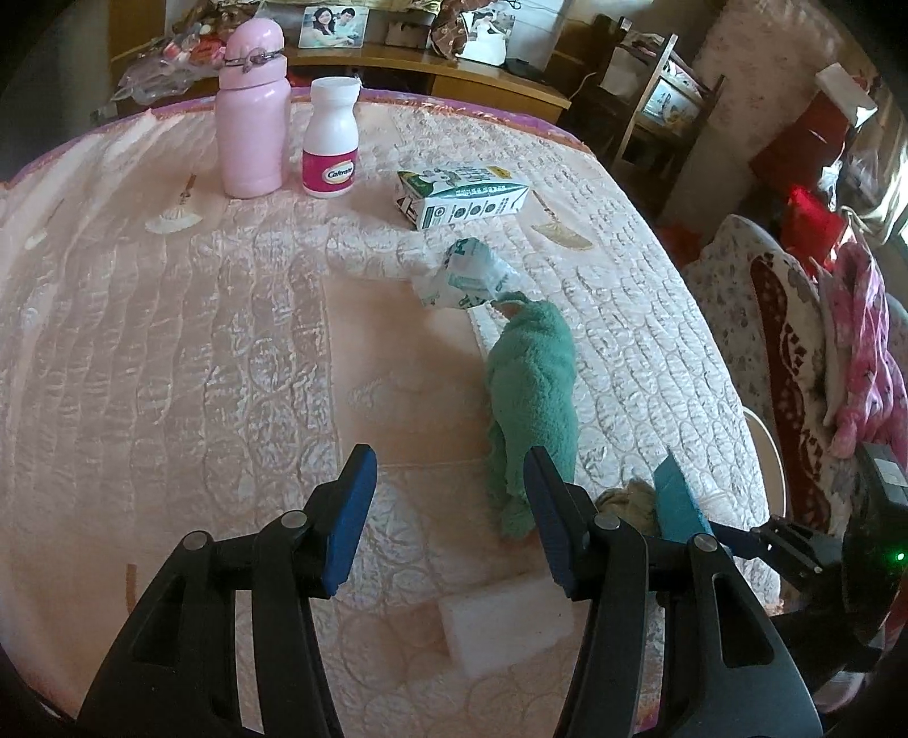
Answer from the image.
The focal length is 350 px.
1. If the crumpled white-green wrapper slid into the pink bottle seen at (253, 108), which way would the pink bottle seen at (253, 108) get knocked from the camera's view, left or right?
Left
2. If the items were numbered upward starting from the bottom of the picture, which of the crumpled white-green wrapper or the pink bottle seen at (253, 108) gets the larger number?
The pink bottle
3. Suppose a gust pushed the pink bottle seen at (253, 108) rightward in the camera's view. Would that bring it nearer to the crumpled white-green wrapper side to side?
Yes
